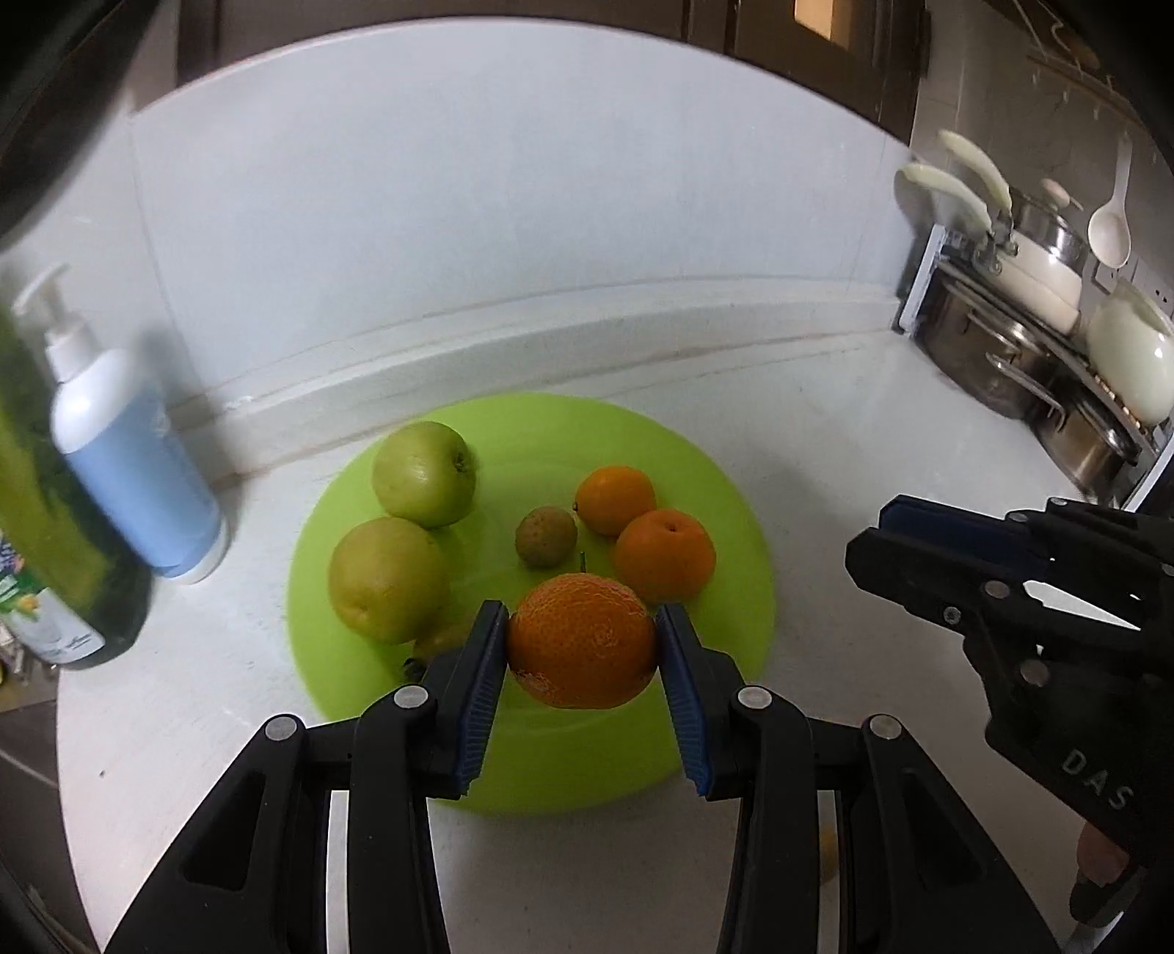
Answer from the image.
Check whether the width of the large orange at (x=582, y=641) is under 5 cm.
Yep
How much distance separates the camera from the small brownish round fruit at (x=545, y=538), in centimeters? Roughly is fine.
The depth is 19 cm.
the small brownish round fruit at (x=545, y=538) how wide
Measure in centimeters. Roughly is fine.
It's about 3 cm across.
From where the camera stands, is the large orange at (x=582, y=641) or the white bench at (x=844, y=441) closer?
The large orange is closer to the camera.
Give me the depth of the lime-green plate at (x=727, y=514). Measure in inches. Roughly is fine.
Looks like 8 in.
